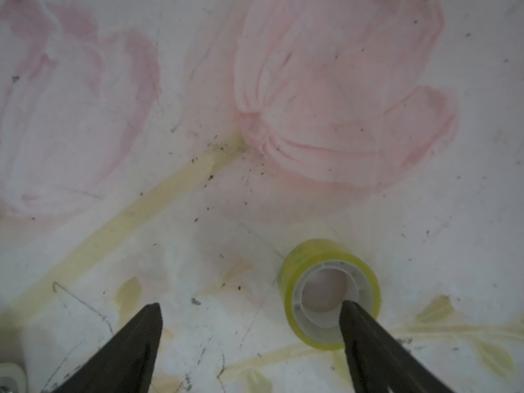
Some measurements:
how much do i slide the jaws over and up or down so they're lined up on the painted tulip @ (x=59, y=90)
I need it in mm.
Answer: Left 89mm, up 81mm
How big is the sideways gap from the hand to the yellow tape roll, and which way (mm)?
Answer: Right 29mm
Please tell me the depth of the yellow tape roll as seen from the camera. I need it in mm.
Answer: 94mm
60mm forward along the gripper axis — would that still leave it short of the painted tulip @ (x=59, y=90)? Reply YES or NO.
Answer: NO
